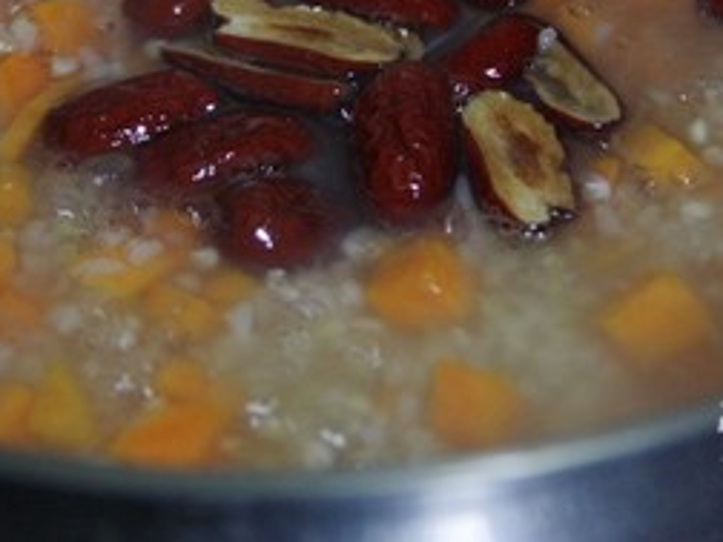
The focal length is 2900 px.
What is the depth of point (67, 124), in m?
0.495
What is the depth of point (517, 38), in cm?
50.8
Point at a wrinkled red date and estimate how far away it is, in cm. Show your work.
Pixel: (124, 113)
Endpoints: (44, 139), (213, 90)
Size in the image = √((213 - 44)² + (139 - 90)²) = 176 px
Real size ≈ 3.0 cm
Depth = focal length × real size / size in the image = 2900 × 3.0 / 176 = 49.4 cm
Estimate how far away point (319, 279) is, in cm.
47.6
